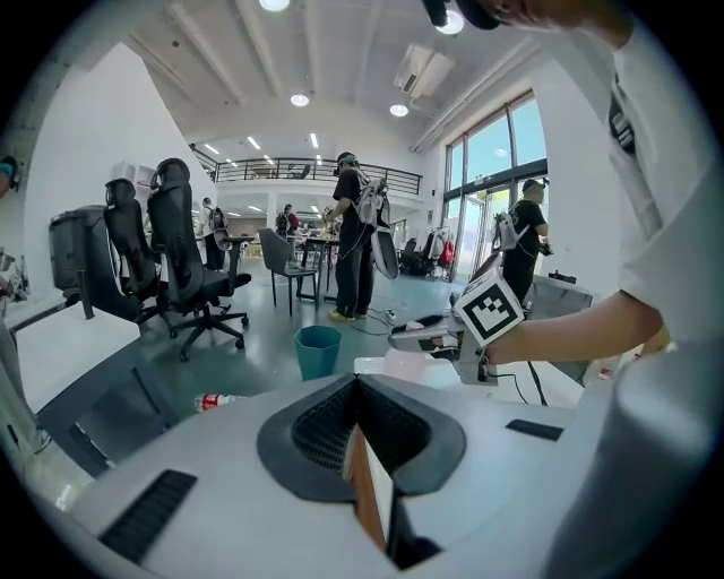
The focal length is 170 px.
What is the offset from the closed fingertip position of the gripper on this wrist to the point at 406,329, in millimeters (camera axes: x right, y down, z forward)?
(74, 16, 176)

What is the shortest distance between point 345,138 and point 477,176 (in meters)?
4.261

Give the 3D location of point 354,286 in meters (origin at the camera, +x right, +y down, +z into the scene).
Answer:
(-0.044, -0.030, 1.535)

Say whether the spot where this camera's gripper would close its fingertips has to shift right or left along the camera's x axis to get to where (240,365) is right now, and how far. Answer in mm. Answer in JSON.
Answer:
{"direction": "left", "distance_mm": 719}

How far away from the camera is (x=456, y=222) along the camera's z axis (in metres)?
4.083

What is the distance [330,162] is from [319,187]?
3.516ft

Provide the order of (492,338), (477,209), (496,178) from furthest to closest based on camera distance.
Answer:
(477,209) > (496,178) > (492,338)

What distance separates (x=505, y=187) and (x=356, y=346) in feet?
13.813

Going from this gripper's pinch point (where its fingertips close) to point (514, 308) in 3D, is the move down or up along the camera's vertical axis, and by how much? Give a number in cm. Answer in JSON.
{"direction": "up", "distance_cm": 3.2}

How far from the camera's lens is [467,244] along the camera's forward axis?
3947mm

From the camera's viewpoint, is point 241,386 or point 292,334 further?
point 292,334

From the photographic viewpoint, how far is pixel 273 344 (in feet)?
3.680

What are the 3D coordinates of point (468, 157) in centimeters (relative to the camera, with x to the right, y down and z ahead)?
(292.0, -353.9, 341.1)

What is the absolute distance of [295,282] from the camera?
8.962 ft

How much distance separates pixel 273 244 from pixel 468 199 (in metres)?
4.694

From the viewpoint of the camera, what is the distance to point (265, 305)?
5.736 feet

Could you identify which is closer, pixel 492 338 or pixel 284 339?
pixel 492 338

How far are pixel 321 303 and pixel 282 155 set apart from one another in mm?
6874

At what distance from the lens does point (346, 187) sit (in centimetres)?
125.5

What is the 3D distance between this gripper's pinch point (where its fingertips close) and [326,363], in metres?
0.731

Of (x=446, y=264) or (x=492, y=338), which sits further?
(x=446, y=264)

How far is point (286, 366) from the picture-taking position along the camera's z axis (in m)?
0.934

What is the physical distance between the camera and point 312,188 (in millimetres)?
4856

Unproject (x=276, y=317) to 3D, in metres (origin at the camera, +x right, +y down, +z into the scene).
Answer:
(-0.792, 0.261, 1.529)

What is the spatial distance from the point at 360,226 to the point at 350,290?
55.9 centimetres

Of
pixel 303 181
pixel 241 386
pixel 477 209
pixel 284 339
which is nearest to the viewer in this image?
pixel 241 386

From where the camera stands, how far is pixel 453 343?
221mm
